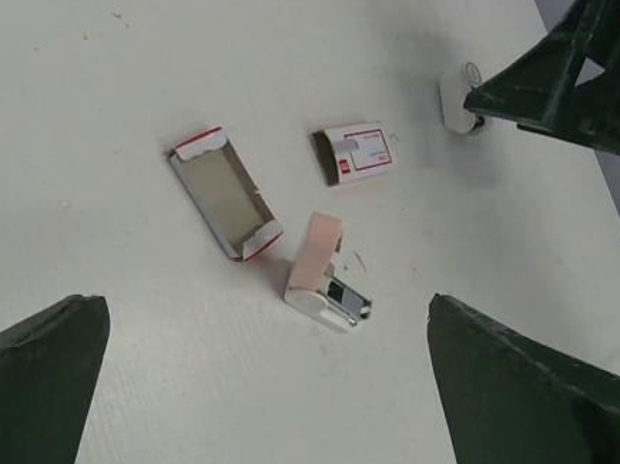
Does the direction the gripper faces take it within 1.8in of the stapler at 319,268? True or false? false
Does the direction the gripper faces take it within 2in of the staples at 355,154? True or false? false
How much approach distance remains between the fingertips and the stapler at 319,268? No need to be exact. 4in
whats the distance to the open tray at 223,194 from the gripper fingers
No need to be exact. 7in
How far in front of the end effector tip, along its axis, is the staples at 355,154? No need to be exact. 8in
